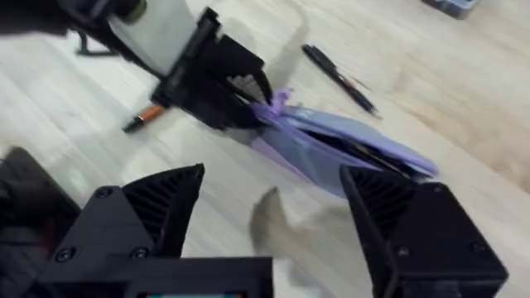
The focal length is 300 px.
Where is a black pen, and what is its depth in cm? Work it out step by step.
Location: (317, 56)
Opposite edges: (305, 45), (377, 112)
Apparent size = √((377 − 305)² + (112 − 45)²) = 98 px
Physical size ≈ 13.1 cm
Depth = focal length × physical size ÷ apparent size = 300 × 13.1 ÷ 98 = 40.1 cm
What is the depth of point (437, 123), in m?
0.37
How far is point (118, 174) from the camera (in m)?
0.44
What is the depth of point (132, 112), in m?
0.45
